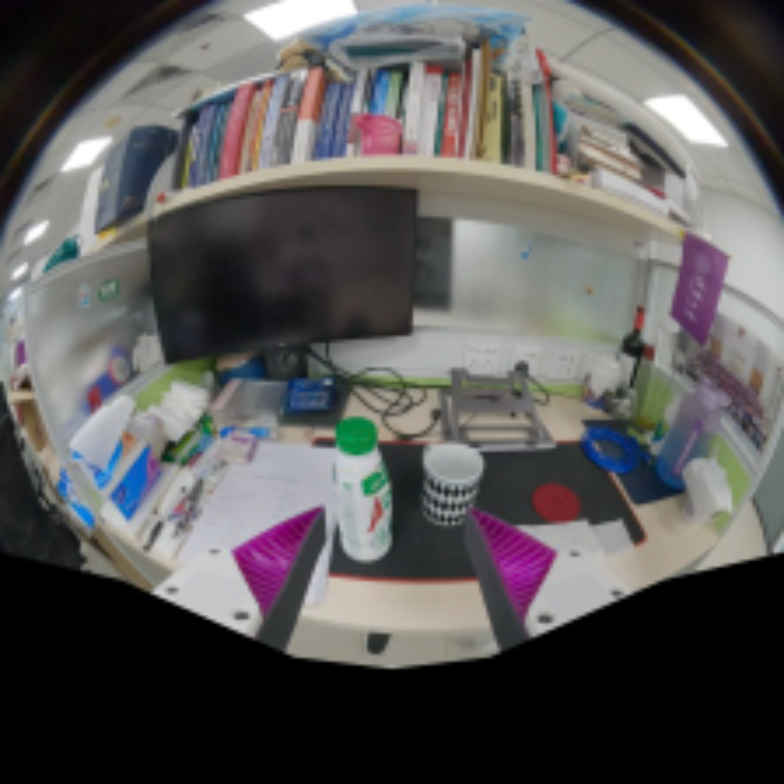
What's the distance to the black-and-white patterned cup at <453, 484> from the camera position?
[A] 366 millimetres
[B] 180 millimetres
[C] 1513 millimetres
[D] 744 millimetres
A
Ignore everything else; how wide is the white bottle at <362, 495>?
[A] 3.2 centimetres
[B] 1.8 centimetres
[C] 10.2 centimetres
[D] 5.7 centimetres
D
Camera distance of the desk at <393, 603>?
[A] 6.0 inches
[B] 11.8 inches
B
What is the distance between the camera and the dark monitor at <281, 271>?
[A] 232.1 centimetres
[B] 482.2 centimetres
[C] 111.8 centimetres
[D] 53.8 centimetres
D
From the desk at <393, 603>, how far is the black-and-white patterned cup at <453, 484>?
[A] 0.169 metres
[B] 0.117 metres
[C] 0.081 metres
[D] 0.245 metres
A
